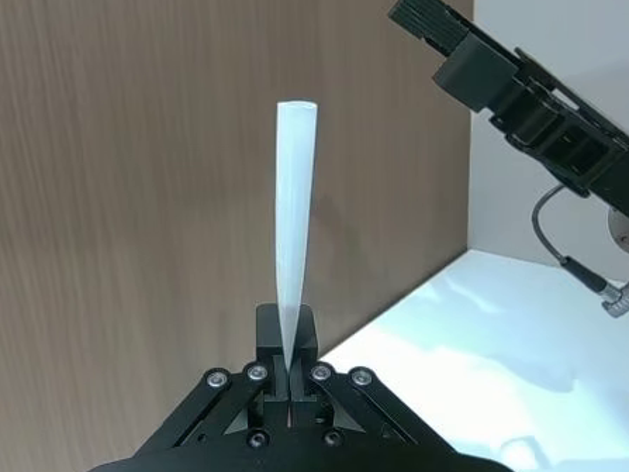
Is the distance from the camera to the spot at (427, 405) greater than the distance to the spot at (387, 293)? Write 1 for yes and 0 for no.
0
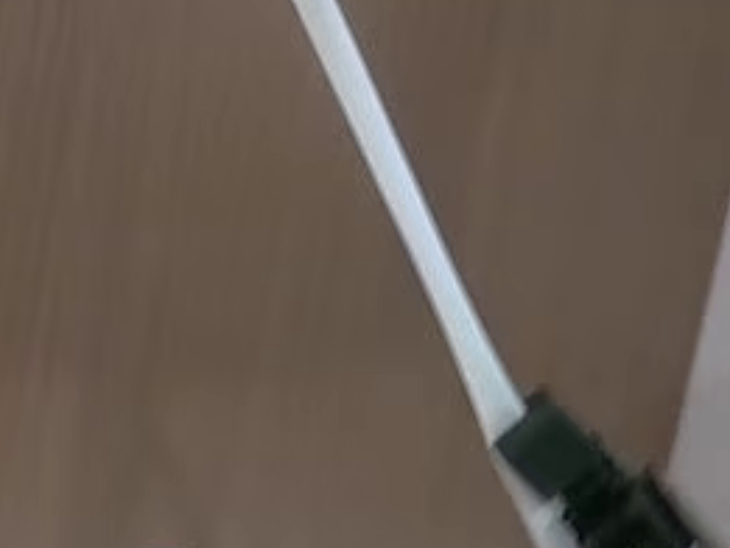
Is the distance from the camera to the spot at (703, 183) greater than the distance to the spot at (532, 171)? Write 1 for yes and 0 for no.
1
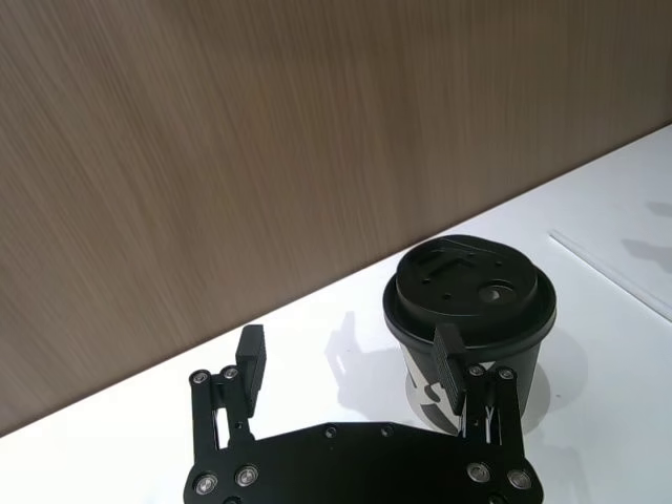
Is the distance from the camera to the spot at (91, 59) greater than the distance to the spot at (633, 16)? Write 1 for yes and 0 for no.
0
